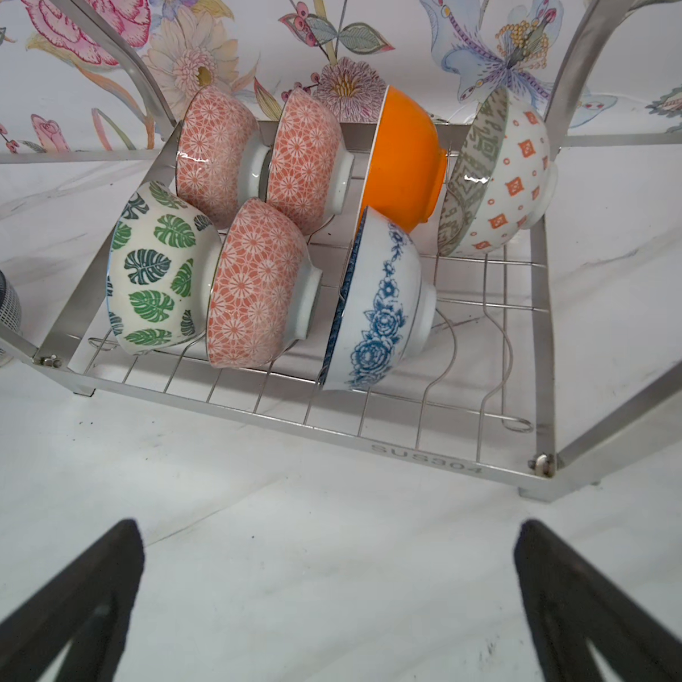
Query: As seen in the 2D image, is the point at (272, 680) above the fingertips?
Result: Nope
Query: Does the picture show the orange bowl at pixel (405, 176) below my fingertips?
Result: Nope
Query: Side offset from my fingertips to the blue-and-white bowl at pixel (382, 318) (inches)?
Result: Right by 1.1 inches
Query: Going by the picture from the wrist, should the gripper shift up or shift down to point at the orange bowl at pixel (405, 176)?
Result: Up
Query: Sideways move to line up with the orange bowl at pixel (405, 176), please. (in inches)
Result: Right by 2.1 inches
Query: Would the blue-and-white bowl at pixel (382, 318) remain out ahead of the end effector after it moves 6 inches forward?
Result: Nope
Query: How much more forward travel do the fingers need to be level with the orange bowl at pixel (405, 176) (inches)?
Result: Approximately 8.7 inches
